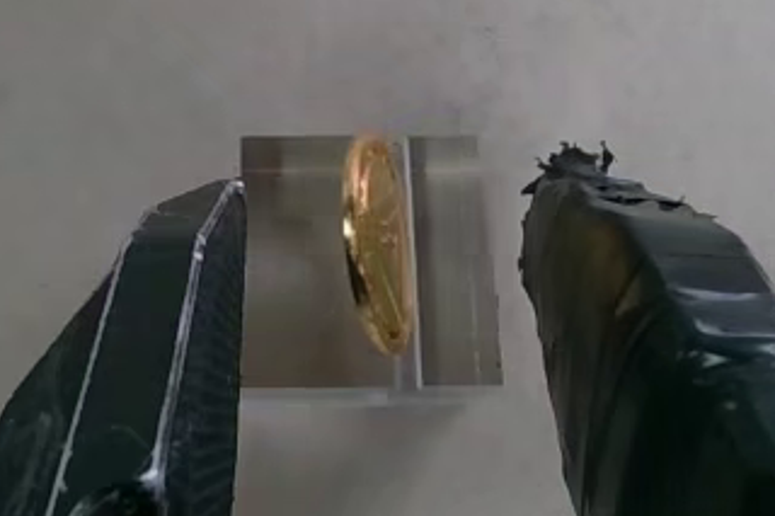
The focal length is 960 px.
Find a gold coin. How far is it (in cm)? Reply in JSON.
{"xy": [379, 241], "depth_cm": 10.8}
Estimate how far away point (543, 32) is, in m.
0.136
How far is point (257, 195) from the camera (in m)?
0.120
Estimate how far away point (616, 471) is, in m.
0.073
